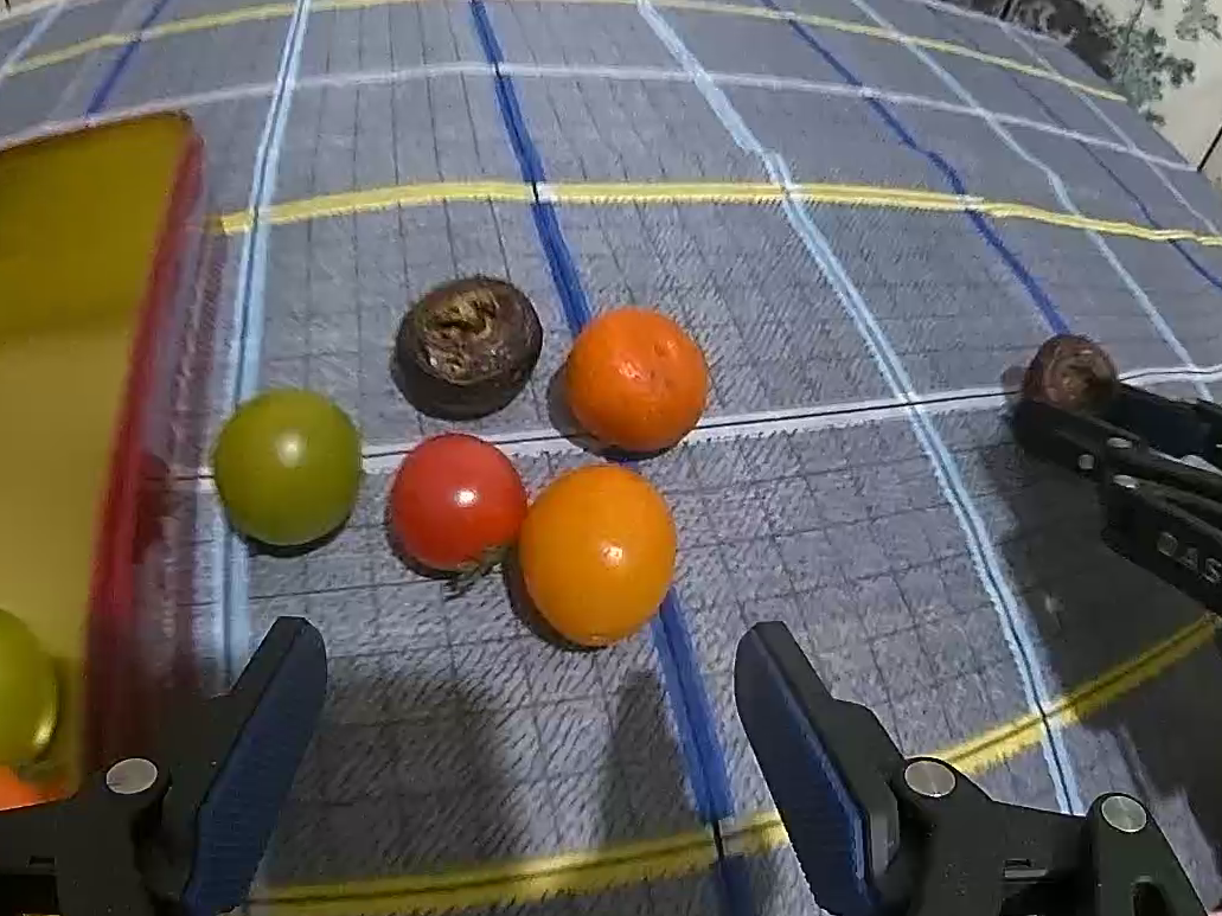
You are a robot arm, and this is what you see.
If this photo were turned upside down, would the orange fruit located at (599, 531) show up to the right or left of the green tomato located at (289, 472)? left
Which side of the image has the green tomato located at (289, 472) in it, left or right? left
